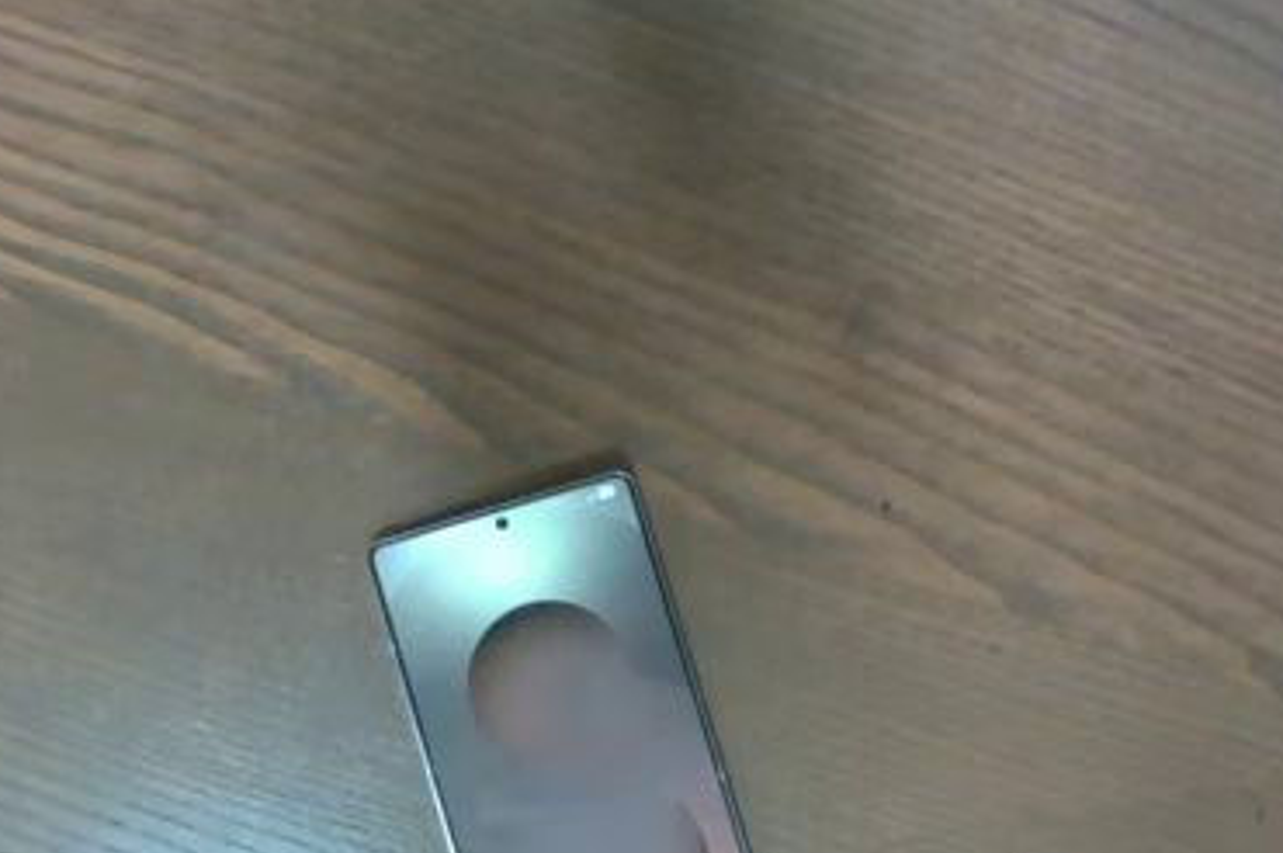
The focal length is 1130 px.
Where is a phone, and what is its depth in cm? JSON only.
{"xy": [580, 788], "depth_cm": 31.0}
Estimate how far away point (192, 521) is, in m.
0.316
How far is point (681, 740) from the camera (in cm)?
31.3
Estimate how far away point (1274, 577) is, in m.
0.346
